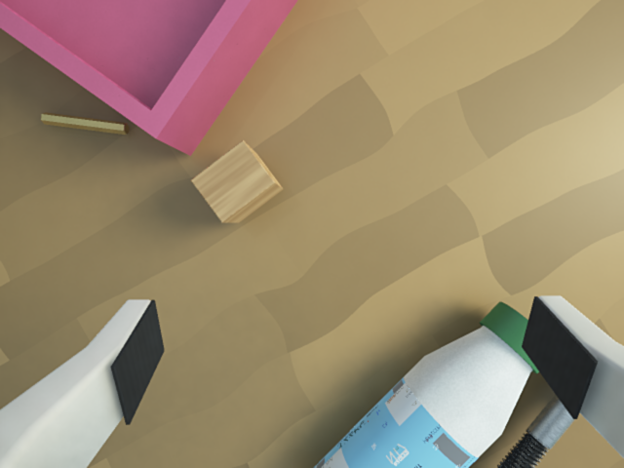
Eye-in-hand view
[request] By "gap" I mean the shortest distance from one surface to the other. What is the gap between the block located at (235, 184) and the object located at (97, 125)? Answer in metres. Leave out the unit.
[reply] 0.050
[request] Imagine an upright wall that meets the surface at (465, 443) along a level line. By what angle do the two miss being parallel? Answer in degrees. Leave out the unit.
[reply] 77
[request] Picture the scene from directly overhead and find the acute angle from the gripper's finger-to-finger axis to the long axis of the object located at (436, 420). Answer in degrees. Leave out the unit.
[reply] 46
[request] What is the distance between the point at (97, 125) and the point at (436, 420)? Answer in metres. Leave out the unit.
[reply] 0.204
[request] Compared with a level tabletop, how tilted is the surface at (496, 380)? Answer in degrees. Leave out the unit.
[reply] 18
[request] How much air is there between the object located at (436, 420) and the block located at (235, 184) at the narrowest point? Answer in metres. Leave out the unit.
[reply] 0.101
